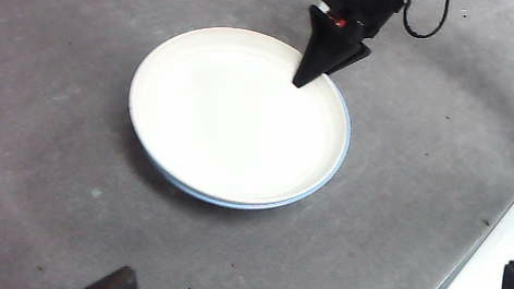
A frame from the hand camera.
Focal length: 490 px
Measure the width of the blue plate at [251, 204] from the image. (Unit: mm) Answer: 219 millimeters
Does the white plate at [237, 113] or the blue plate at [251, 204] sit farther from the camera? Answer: The white plate
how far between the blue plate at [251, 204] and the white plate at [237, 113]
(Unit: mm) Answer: 114 millimeters
